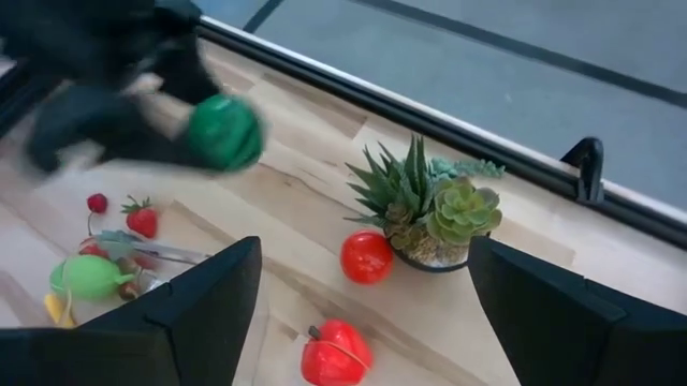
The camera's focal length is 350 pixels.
The distance separating the small potted plant from the fingertips is 8.7 in.
Right now, the small red strawberry at (142,214) is 14.9 in from the gripper tips.
